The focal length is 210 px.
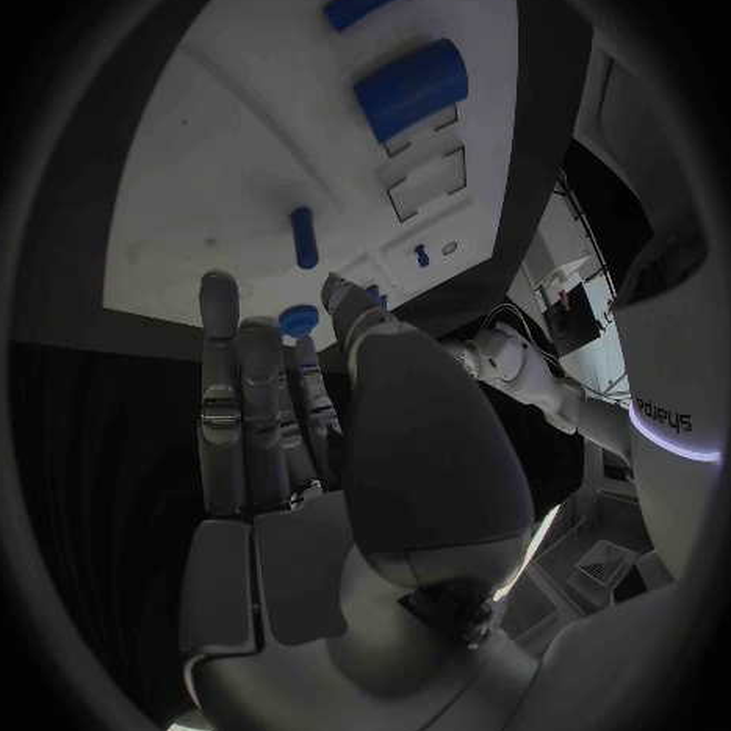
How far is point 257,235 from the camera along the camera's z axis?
14.2 cm

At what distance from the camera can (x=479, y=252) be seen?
288 millimetres

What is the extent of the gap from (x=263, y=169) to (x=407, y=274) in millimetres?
224

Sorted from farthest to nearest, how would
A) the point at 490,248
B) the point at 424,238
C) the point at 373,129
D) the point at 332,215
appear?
the point at 490,248 → the point at 424,238 → the point at 332,215 → the point at 373,129

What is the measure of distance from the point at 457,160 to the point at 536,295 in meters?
1.704

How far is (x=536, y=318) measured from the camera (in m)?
1.240

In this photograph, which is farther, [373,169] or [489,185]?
[489,185]

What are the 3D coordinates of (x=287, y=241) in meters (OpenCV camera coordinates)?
(-0.067, -0.085, 0.163)

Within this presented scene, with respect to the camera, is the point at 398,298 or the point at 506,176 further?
the point at 398,298

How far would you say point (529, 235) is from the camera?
0.276 metres

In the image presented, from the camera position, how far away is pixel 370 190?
15.2cm

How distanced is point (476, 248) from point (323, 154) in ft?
0.831

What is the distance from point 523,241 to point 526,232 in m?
0.029

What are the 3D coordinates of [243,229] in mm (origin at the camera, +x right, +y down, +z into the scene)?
(-92, -83, 131)

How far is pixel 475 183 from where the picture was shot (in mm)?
165

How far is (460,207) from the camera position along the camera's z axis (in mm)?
189

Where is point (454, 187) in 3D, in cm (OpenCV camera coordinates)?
(7.7, -12.1, 14.6)

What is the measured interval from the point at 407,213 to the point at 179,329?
0.955 ft

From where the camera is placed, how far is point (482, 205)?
0.643ft

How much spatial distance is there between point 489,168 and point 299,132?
17.3 cm

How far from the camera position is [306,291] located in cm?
24.4

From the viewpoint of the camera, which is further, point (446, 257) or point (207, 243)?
point (446, 257)

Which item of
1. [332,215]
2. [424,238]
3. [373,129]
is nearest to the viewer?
[373,129]
